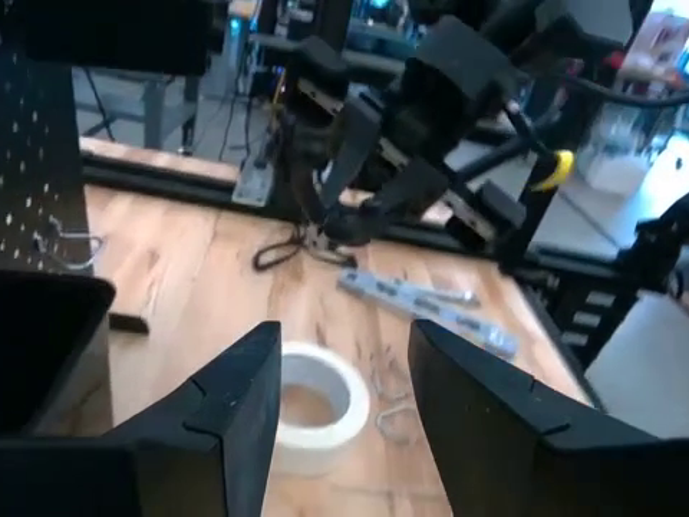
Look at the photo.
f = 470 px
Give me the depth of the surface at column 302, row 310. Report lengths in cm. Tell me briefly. The surface at column 302, row 310 has a depth from the camera of 54.0 cm.
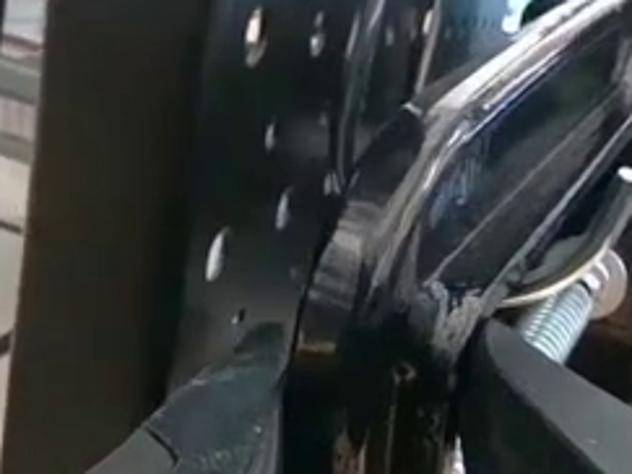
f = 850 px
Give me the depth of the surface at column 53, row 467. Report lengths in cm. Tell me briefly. The surface at column 53, row 467 has a depth from the camera of 11.8 cm.
